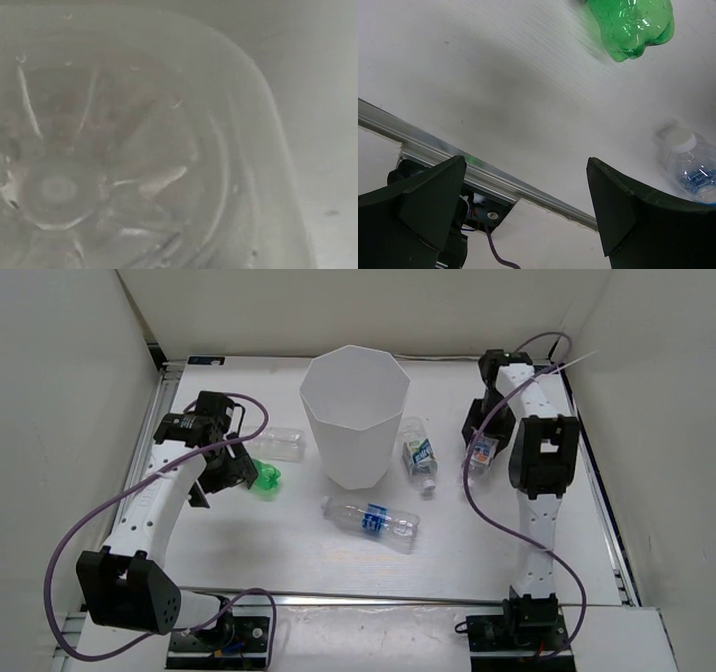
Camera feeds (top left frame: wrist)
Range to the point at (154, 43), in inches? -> 5.2 in
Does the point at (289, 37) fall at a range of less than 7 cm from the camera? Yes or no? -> No
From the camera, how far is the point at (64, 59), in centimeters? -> 12.9 cm
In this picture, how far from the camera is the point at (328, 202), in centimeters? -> 19.4 cm
